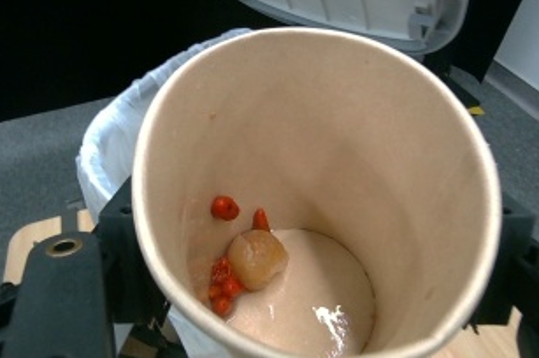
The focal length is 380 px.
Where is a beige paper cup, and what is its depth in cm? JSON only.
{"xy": [302, 123], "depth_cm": 12.3}
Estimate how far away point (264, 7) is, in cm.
31.0
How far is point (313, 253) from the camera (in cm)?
15.5
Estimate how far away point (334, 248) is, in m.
0.158
